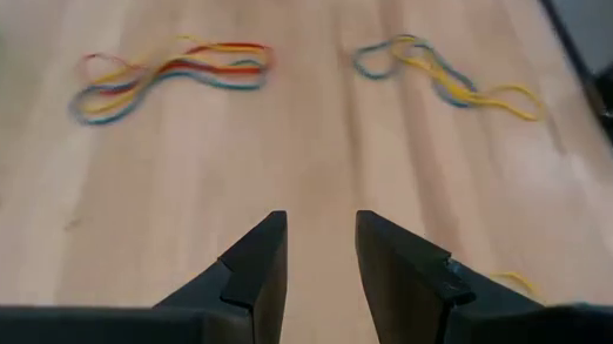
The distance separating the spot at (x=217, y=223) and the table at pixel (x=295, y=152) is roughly 8cm.
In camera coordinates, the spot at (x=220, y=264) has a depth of 7cm.
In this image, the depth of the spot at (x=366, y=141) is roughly 30cm.
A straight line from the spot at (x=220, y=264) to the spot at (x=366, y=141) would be 24cm long.
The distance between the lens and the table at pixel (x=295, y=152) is 28cm.
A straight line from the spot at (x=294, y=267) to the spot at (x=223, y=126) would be 12cm long.
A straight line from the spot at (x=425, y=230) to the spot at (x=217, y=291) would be 23cm long.
